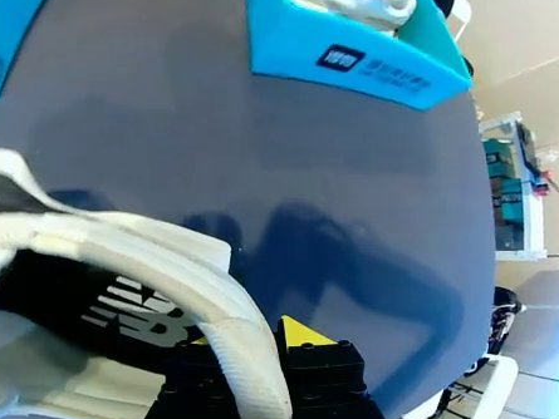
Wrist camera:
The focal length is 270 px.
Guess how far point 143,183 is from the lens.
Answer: About 10.9 in.
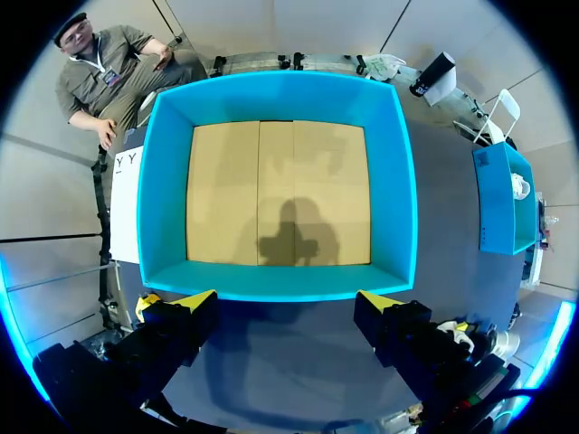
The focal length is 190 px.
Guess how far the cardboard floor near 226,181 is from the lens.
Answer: About 13.3 in.
